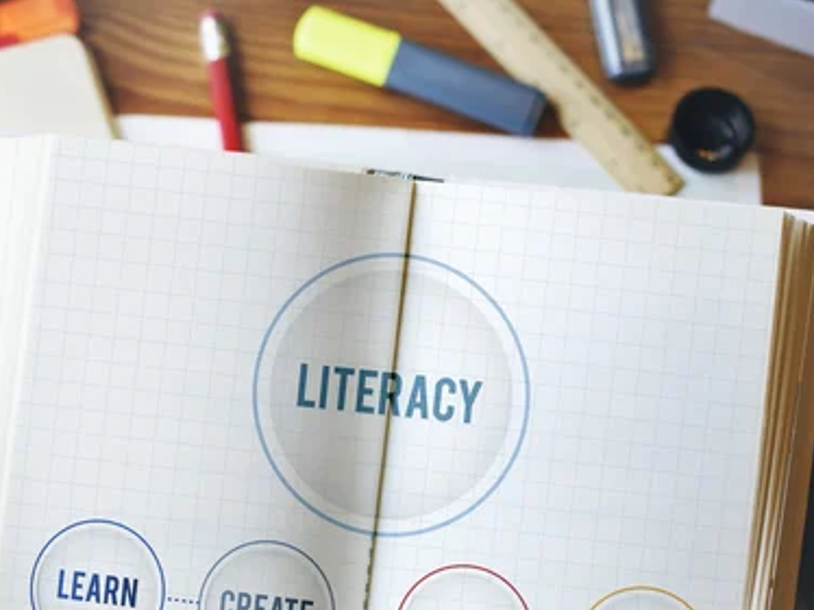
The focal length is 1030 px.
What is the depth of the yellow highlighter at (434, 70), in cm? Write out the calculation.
Edge pixels: (295, 27), (542, 114)
Actual size parallel to the image plane ≈ 17.3 cm
Size in pixels = √((542 − 295)² + (114 − 27)²) = 262 px
Distance from the camera = focal length × actual size ÷ size in pixels = 1030 × 17.3 ÷ 262 = 68.0 cm
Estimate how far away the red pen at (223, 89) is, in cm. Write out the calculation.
Edge pixels: (210, 10), (230, 151)
Actual size parallel to the image plane ≈ 9.5 cm
Size in pixels = √((230 − 210)² + (151 − 10)²) = 142 px
Distance from the camera = focal length × actual size ÷ size in pixels = 1030 × 9.5 ÷ 142 = 68.9 cm
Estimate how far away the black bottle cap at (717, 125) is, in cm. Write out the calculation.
Edge pixels: (667, 132), (756, 132)
Actual size parallel to the image plane ≈ 5.8 cm
Size in pixels = 756 − 667 = 89 px
Distance from the camera = focal length × actual size ÷ size in pixels = 1030 × 5.8 ÷ 89 = 67.1 cm
